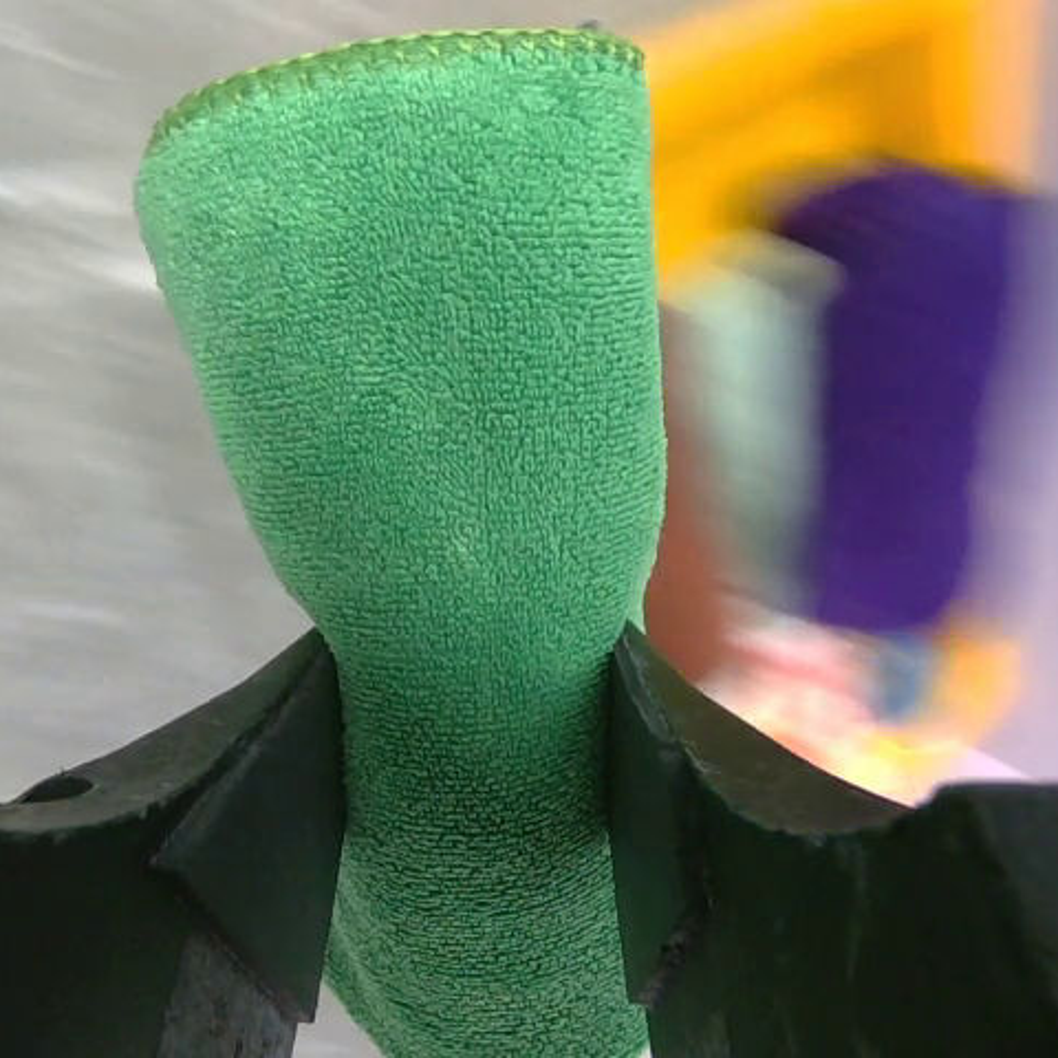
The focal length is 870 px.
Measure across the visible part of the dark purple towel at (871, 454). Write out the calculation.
Physical size ≈ 16.2 cm
Edge pixels: (852, 627), (905, 165)
Size in the image = √((905 - 852)² + (627 - 165)²) = 465 px
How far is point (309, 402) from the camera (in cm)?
10.2
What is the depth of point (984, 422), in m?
0.29
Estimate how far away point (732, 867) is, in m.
0.06
